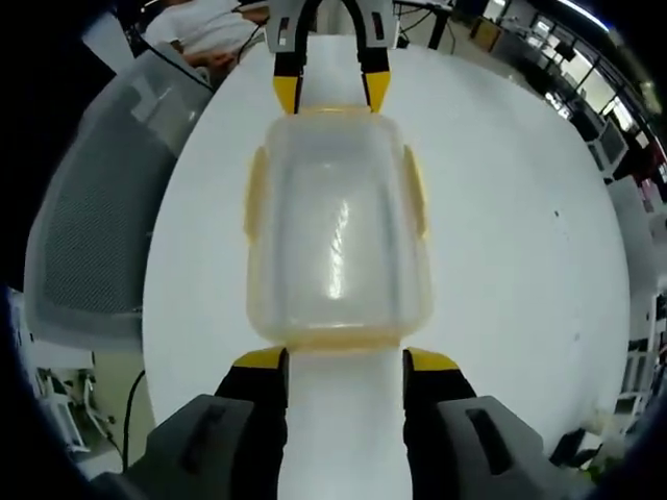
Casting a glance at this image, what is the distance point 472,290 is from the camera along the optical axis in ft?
0.631

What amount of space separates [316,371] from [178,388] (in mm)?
158

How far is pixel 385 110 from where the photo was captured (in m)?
0.252

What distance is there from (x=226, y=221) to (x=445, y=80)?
1.488 feet

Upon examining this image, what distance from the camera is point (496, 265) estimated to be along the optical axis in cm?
20.0

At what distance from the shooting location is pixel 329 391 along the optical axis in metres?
0.165

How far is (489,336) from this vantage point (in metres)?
0.180

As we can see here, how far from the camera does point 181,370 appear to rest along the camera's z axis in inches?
6.24

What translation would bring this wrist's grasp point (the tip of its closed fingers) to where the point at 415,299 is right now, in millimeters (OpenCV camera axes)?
(53, -14, 56)

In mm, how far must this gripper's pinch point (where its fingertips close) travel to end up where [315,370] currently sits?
70

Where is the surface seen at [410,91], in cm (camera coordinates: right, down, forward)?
(10.9, -26.1, 27.3)

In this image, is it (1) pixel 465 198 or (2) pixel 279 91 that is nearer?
(2) pixel 279 91

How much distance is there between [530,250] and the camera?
0.682 feet

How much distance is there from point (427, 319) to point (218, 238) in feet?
0.709

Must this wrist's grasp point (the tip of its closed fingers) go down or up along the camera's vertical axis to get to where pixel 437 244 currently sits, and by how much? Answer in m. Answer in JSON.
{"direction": "up", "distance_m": 0.064}

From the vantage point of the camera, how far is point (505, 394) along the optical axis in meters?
0.161

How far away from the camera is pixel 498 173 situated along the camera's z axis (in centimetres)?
23.6

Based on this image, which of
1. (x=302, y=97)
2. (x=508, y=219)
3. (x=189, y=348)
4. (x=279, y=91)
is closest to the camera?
(x=279, y=91)

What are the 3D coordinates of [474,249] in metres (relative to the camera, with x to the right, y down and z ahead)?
(0.140, -0.004, 0.204)

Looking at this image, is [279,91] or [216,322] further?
[216,322]

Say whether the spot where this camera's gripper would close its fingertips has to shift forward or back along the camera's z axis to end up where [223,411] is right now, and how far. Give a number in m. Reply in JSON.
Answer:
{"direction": "back", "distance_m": 0.084}

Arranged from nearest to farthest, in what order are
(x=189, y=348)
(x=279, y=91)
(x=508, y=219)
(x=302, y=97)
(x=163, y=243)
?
(x=279, y=91) → (x=189, y=348) → (x=163, y=243) → (x=508, y=219) → (x=302, y=97)

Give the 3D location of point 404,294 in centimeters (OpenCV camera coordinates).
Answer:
(5.4, 3.5, 18.1)

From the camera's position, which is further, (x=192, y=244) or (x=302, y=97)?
(x=302, y=97)

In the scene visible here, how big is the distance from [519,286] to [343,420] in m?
0.237

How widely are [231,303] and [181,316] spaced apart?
0.064m

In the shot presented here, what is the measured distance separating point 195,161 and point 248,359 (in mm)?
264
